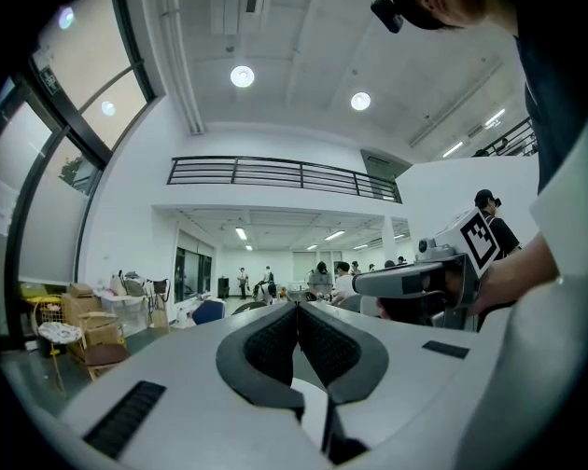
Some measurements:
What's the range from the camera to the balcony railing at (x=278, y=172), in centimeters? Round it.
348
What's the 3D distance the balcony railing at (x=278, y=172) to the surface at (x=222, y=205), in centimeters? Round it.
166
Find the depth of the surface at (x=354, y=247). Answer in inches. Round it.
278
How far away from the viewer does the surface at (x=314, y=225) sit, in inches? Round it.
187
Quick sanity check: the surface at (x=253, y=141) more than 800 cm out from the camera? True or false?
false
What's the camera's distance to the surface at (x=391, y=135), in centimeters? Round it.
482
